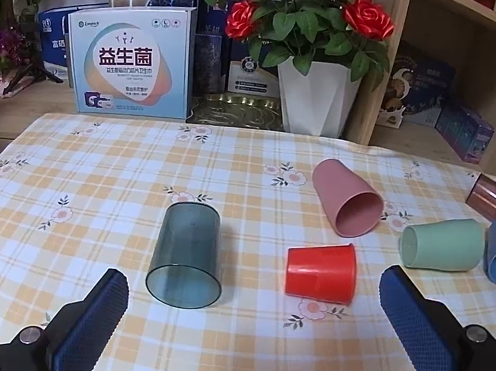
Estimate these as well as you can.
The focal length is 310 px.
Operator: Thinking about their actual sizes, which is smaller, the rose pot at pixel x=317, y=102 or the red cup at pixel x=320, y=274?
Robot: the red cup
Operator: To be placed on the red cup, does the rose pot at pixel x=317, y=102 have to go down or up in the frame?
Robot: down
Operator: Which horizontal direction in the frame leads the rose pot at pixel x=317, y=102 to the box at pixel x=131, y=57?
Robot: left
